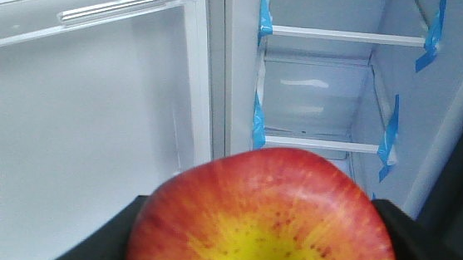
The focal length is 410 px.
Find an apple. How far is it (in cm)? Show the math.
Position in the image: (261, 242)
Opposite edges: (128, 242), (390, 242)
Size in the image = 390 - 128 = 262 px
Actual size: about 5.9 cm
Depth = focal length * actual size / size in the image = 410 * 5.9 / 262 = 9.2 cm
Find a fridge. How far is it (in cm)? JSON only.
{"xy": [160, 56], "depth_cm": 44.1}
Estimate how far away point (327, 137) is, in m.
1.268
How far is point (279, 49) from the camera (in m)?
1.091
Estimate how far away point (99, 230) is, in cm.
9.4
